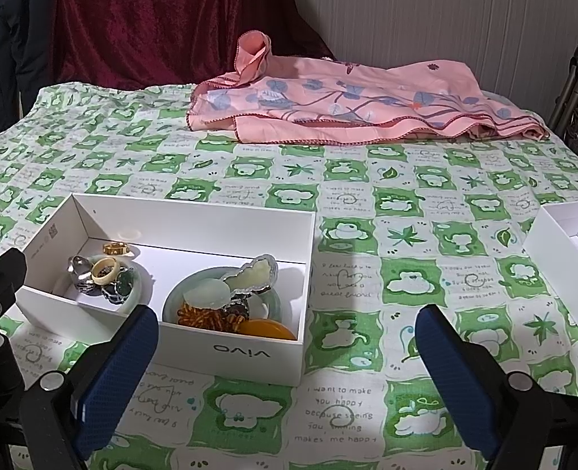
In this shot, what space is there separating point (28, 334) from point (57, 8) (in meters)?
0.669

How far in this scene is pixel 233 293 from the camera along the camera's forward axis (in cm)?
19.6

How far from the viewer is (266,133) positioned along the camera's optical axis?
0.372m

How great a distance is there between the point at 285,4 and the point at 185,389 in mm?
692

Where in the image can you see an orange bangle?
(266, 330)

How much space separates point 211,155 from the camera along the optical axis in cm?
36.2

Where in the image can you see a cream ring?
[103, 271]

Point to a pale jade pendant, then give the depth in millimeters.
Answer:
(253,272), 209 millimeters

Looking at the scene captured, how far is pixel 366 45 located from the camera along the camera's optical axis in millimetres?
661

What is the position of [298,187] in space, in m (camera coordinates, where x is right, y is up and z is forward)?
(0.008, 0.043, 0.315)

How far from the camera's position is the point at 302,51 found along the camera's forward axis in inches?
26.00

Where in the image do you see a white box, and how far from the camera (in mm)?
(289, 236), 224 mm

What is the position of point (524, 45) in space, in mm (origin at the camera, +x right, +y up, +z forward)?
(544, 425, 575)

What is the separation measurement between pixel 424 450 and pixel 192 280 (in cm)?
16.8

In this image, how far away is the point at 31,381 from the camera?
0.154 m

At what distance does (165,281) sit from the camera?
0.226 metres

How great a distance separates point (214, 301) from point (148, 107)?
0.394 m

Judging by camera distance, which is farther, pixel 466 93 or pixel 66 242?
pixel 466 93

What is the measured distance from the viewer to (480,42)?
60.2cm

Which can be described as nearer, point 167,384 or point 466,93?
point 167,384

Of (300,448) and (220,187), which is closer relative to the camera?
(300,448)

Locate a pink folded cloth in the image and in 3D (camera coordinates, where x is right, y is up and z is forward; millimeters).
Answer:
[363,106], at (96, 164, 421)
